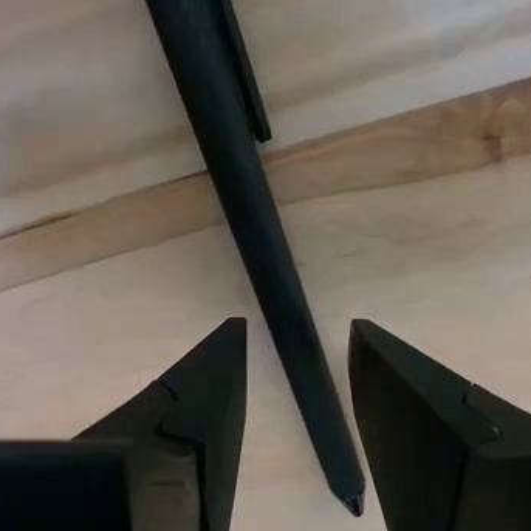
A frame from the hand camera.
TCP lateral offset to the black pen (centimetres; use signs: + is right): -2.2
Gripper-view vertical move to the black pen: up
